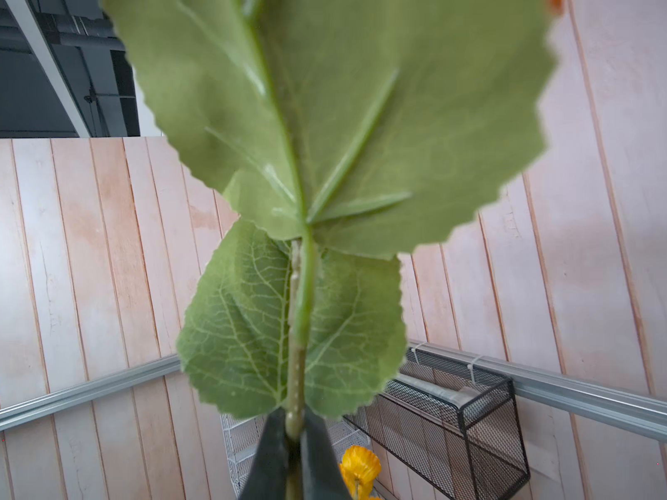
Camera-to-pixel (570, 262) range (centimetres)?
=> 40.5
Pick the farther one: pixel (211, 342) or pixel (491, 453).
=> pixel (491, 453)
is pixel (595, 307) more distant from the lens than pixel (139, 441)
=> no
